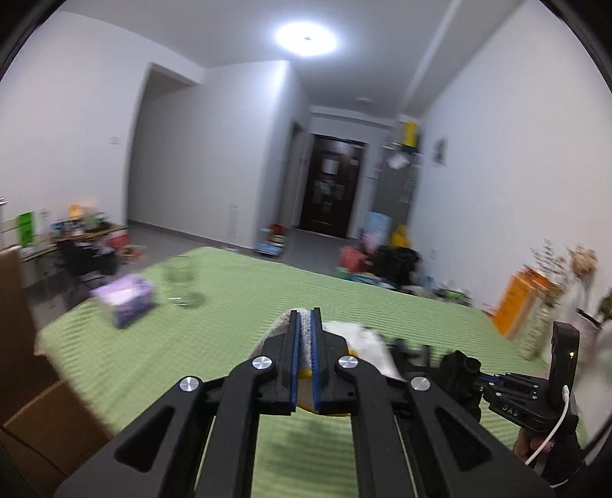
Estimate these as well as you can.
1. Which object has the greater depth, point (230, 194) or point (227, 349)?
point (230, 194)
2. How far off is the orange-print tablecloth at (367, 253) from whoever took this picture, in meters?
I can't tell, because I don't see any orange-print tablecloth.
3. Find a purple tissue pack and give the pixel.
(124, 298)
